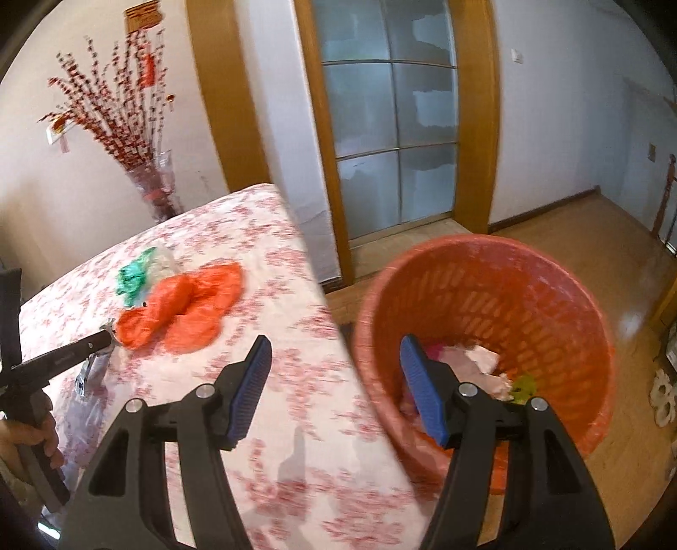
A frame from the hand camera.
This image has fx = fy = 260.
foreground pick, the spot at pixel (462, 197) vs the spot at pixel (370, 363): the spot at pixel (370, 363)
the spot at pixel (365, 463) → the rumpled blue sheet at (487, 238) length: not visible
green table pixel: green table not found
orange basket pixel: (550, 296)
